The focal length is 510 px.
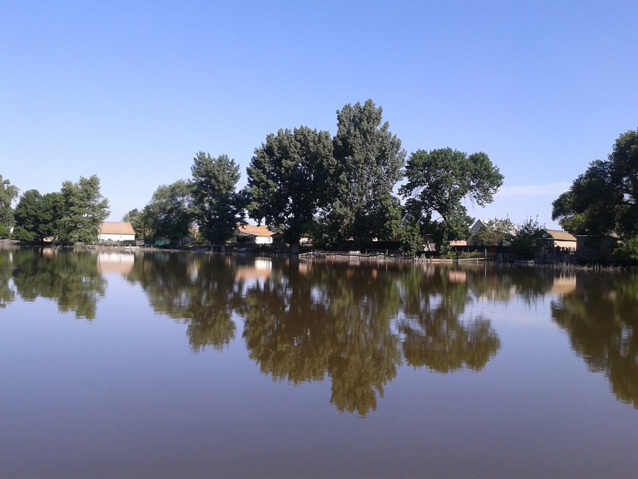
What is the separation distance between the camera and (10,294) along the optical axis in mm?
18969

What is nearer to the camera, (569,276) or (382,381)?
(382,381)

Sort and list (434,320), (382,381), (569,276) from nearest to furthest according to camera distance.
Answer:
(382,381), (434,320), (569,276)

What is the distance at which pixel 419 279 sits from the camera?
30.2m

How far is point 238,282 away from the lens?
26078mm

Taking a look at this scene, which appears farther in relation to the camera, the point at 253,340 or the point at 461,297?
the point at 461,297

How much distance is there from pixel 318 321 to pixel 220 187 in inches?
2191

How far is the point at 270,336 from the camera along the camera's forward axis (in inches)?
494

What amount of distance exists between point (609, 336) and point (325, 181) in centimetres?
4422

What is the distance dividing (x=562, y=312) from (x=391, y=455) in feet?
45.1

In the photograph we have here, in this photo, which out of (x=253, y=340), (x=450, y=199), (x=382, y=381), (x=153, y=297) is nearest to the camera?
(x=382, y=381)

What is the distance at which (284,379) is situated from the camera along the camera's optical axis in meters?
9.03

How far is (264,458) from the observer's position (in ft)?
19.3

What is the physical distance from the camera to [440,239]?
2111 inches

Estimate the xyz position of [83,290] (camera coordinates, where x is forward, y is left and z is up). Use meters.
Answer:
(21.20, 9.87, -2.12)

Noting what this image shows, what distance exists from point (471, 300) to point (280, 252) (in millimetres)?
48680

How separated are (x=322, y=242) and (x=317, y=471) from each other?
173ft

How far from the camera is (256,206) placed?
60469 mm

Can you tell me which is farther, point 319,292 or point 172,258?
point 172,258

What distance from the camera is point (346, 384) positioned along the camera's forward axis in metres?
8.78

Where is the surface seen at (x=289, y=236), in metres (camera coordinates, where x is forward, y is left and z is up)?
(63.41, 3.69, 0.37)

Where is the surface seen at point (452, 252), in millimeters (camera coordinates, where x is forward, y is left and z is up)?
(55031, -14522, -1415)

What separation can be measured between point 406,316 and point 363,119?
39.9 m
